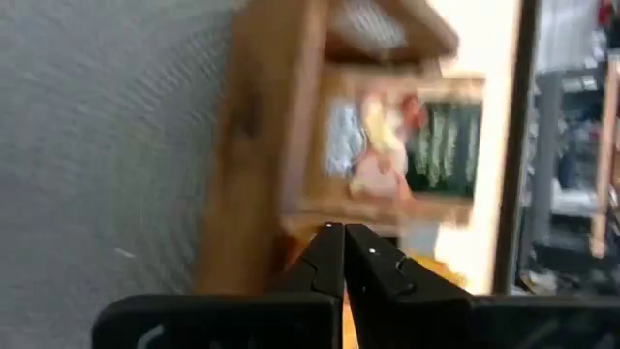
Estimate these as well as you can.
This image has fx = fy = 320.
Between pixel x=405, y=190 and pixel x=356, y=252, the one lying at greater depth is pixel x=405, y=190.
In the real scene, pixel x=506, y=188 and pixel x=377, y=291 are separated by 0.397 metres, point to point.
The photo places pixel x=163, y=68 at a depth of 0.113 metres.
A string stretched from pixel x=356, y=252 to pixel x=105, y=302 would measure 0.091 metres.
From the viewpoint of this photo, pixel x=105, y=302 is 0.108 metres away.
The difference in camera distance, pixel x=506, y=188 minus pixel x=377, y=291, is 0.323 metres.
